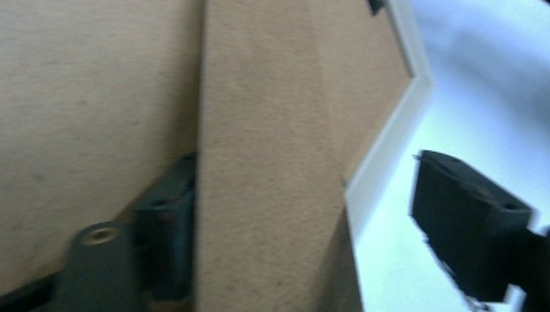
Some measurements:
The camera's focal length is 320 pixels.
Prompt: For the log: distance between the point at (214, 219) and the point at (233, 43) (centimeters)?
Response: Roughly 5.3 cm

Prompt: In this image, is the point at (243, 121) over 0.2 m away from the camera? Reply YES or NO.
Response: NO

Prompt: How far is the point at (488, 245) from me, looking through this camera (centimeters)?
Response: Roughly 6.6 cm

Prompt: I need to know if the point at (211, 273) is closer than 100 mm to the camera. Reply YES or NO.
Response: YES

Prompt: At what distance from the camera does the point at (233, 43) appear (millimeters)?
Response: Roughly 95 mm

